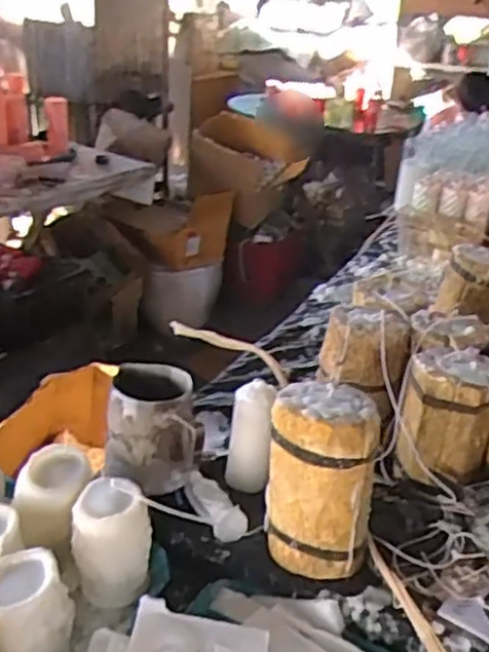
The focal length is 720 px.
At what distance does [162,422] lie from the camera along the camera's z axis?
682 millimetres

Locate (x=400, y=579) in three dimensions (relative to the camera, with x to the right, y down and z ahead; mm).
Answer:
(138, 225, 632)

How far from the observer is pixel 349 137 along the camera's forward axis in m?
2.736

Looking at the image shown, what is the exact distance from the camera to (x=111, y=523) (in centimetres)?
60.8

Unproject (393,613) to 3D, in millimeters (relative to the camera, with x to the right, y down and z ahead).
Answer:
(129, 249, 614)

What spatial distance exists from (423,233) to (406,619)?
0.920 m

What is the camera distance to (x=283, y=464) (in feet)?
2.021

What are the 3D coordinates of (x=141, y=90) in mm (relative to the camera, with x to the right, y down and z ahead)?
(-376, -857, 2673)

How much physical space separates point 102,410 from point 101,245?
1009mm

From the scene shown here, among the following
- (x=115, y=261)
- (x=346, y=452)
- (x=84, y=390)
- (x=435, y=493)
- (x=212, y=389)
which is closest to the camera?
(x=346, y=452)

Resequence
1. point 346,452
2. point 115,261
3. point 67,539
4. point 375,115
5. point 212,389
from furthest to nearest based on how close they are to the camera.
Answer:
point 375,115 → point 115,261 → point 212,389 → point 67,539 → point 346,452

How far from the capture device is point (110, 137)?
91.82 inches

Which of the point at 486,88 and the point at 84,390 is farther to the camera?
the point at 486,88

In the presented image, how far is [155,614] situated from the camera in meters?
0.566

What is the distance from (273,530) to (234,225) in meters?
2.014

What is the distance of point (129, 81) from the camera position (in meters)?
2.591

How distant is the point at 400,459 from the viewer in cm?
77.1

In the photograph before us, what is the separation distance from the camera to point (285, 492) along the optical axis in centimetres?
62.5

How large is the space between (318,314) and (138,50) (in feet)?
6.247

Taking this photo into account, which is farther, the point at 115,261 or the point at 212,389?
the point at 115,261

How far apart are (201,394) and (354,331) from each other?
0.225 m

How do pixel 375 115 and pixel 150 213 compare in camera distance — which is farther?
pixel 375 115

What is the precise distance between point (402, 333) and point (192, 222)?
5.580 ft
